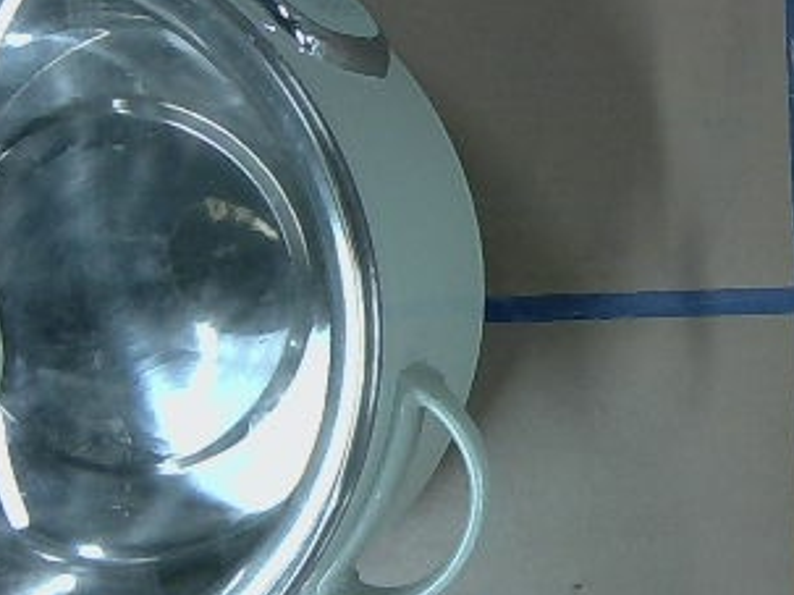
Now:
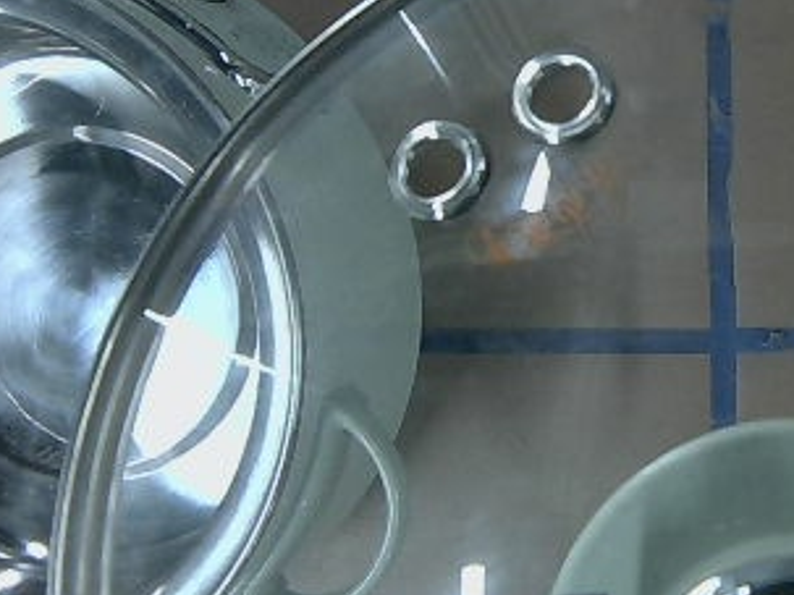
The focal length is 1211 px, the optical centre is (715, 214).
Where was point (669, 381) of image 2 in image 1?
[754, 344]
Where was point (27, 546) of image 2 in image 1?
[79, 548]
